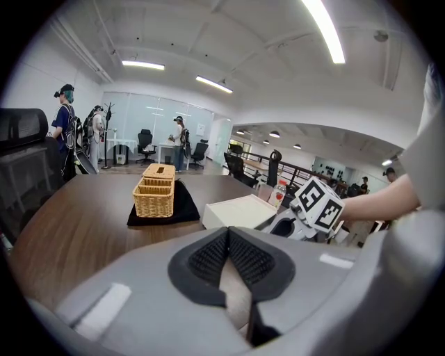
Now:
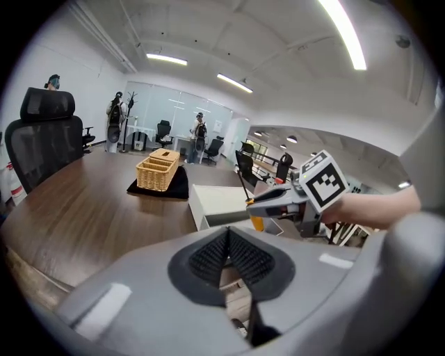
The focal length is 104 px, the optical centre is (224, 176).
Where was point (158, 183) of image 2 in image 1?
[163, 208]
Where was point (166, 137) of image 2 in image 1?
[148, 146]
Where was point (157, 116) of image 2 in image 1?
[136, 125]
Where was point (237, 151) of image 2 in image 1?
[225, 154]
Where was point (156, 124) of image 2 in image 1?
[136, 135]
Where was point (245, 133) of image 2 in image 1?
[228, 134]
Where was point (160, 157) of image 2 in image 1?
[155, 175]
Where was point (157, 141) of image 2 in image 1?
[139, 152]
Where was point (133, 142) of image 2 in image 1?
[114, 157]
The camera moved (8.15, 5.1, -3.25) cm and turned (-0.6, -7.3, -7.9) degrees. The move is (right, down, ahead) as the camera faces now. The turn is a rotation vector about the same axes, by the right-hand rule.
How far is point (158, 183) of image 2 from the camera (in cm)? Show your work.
In image 1: (163, 208)
Lens distortion: too large to triangulate
Depth by eye ≈ 36.6 cm
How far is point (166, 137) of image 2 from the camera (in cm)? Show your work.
In image 1: (148, 146)
Lens distortion: too large to triangulate
Depth by eye ≈ 331.9 cm
